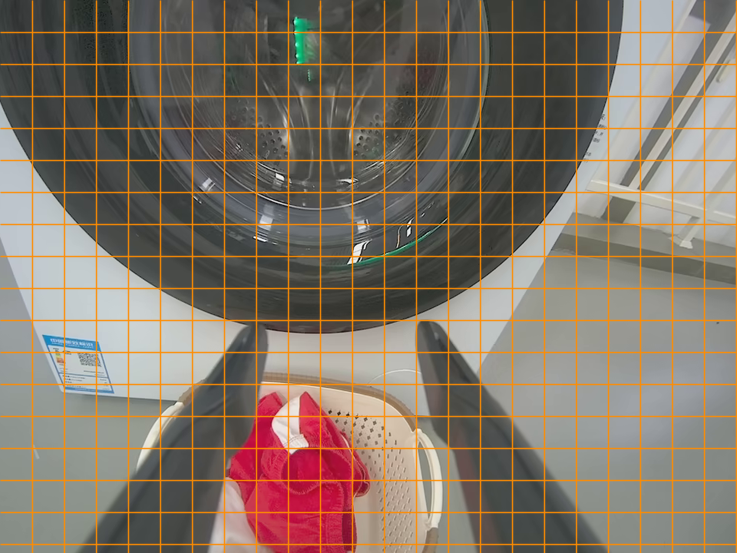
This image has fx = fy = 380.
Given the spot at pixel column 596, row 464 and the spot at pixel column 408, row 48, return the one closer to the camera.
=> spot at pixel column 408, row 48
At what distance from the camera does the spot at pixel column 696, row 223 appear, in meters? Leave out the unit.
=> 1.442
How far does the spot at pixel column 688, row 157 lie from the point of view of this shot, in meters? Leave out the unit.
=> 1.347
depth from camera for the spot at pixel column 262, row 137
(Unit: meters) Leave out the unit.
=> 0.390
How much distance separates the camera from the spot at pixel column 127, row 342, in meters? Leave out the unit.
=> 0.455
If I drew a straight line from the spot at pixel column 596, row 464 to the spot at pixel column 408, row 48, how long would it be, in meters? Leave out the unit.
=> 0.775
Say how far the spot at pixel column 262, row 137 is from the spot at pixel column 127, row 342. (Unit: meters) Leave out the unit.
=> 0.307
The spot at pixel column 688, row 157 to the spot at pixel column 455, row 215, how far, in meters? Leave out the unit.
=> 1.459
